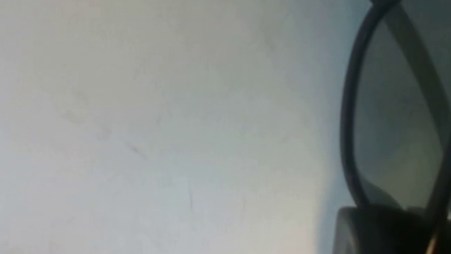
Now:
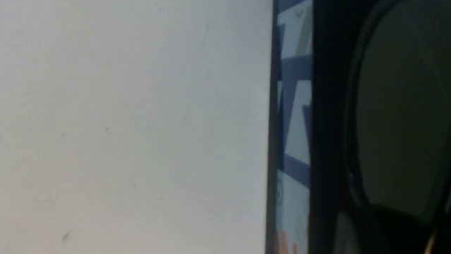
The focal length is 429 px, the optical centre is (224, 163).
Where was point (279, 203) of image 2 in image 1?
out of view
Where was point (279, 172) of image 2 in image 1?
out of view
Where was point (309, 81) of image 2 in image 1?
out of view
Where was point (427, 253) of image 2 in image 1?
on the gripper
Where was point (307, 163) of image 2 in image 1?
out of view
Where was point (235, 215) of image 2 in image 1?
out of view
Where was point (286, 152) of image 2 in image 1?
out of view
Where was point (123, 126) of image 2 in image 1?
out of view
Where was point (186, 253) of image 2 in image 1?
out of view
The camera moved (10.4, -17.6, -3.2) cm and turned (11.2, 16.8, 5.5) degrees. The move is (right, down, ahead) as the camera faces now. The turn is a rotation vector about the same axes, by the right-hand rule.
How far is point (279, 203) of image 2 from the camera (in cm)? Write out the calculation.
In image 1: out of view, so can't triangulate
Estimated depth ≈ 17.4 cm
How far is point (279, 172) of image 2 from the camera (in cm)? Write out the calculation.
In image 1: out of view, so can't triangulate
Estimated depth ≈ 17.3 cm
